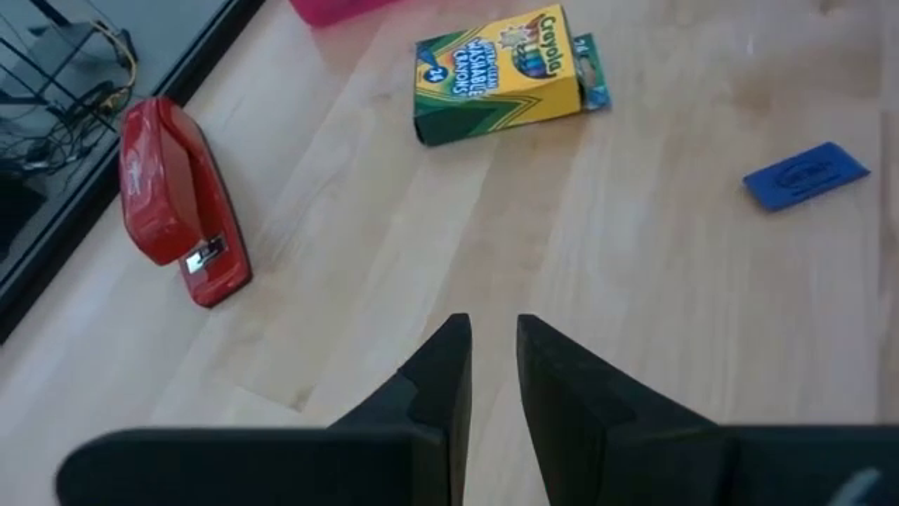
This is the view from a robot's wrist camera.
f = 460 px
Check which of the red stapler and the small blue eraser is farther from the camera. The red stapler is deeper.
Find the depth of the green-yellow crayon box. Approximately 26.8 cm.
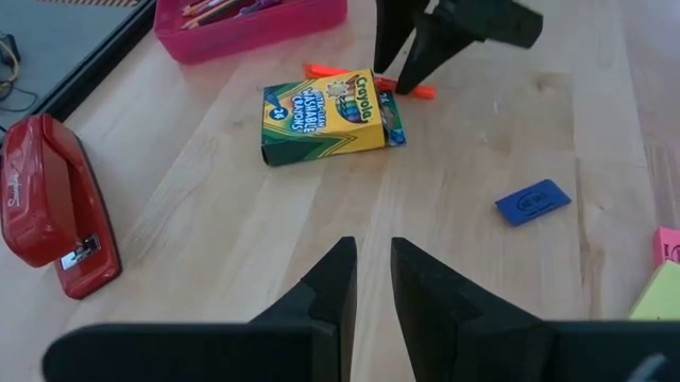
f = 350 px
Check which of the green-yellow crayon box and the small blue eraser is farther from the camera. The green-yellow crayon box is deeper.
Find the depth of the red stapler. Approximately 22.1 cm.
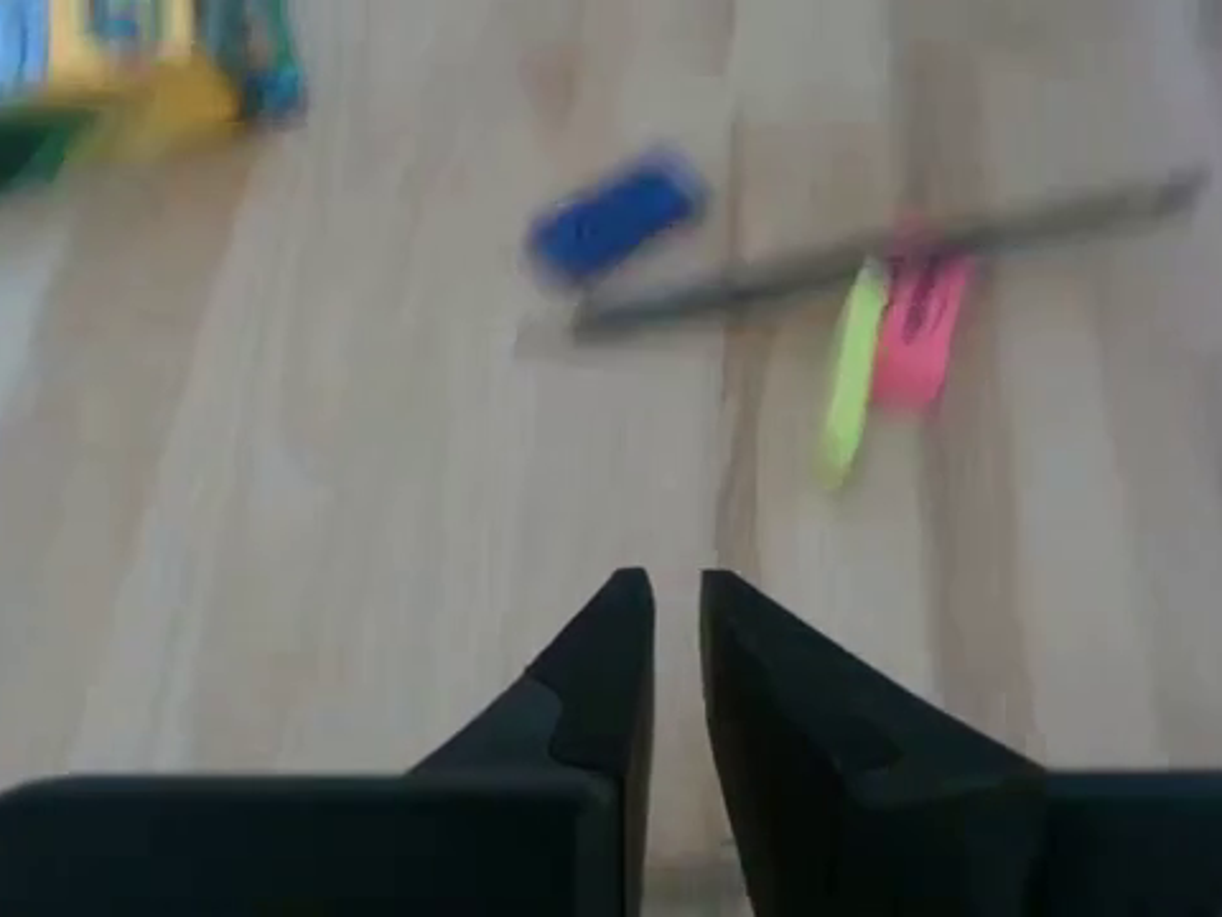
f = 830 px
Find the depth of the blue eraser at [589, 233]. Approximately 21.3 cm.
